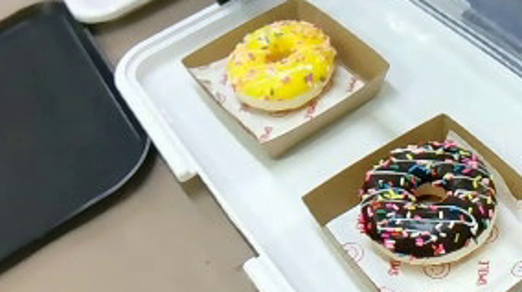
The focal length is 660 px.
With respect to the yellow donut at (283,63), the black tray at (11,136) is positioned to the left in the frame.
For the yellow donut at (283,63) versus the black tray at (11,136) in the camera frame, the vertical direction is up.
In camera directions, the sprinkled chocolate donut at (427,197) must be moved to the yellow donut at (283,63) by 10.9 cm left, 9.8 cm up and 11.3 cm forward.
